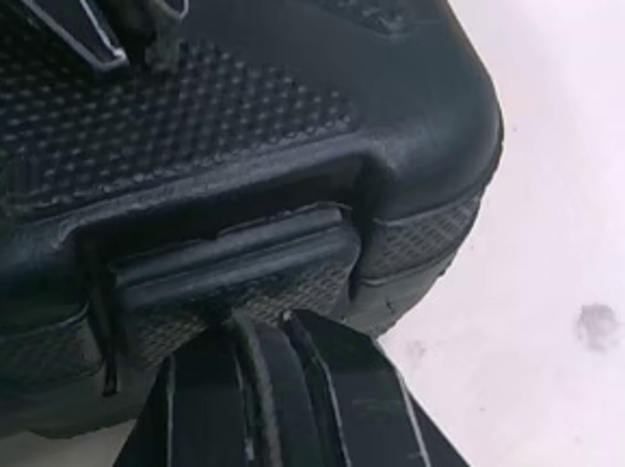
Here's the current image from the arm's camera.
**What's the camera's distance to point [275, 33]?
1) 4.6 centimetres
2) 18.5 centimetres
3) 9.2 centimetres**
3)

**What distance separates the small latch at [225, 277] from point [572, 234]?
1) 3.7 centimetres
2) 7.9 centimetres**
2)

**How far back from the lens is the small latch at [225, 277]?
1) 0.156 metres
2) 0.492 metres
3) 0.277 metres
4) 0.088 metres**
4)

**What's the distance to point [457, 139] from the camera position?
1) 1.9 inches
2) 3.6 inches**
2)

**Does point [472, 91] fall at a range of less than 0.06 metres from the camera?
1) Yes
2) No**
2)

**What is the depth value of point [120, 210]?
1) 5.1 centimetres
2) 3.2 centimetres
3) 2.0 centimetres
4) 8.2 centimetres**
4)

